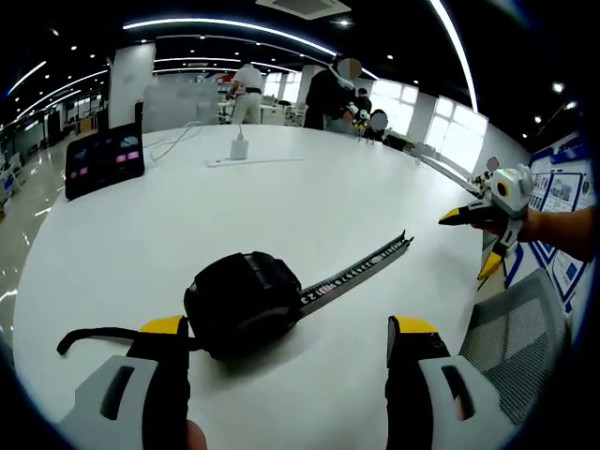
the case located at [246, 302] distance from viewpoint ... 10.1 centimeters
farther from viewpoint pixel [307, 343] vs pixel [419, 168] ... pixel [419, 168]
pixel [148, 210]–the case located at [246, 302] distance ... 27.3 centimeters
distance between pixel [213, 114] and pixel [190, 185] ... 82.8 centimeters
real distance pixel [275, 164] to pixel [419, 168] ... 111.6 centimeters
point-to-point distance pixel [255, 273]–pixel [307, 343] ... 9.9 centimeters
